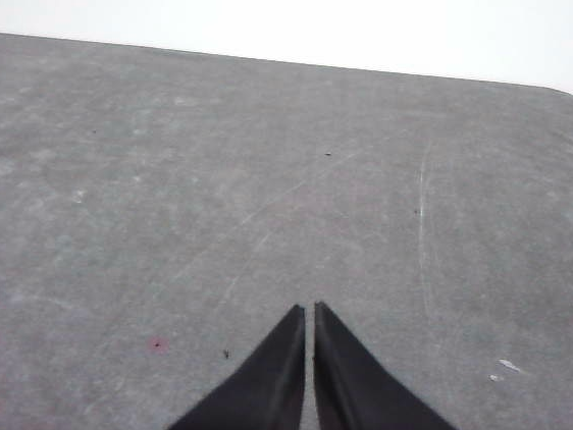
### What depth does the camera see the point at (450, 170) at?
About 43.9 centimeters.

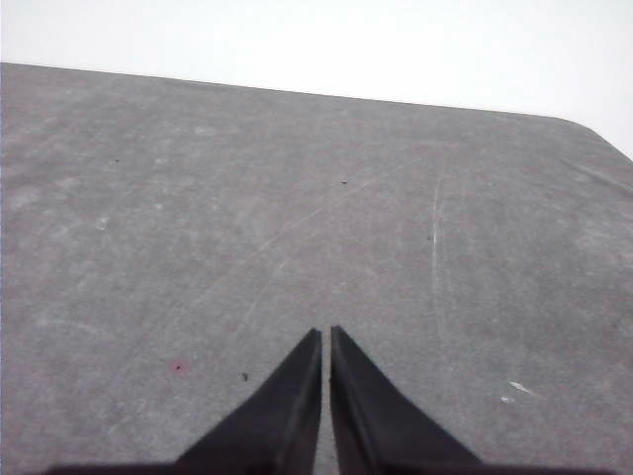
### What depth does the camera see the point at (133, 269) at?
About 31.1 centimeters.

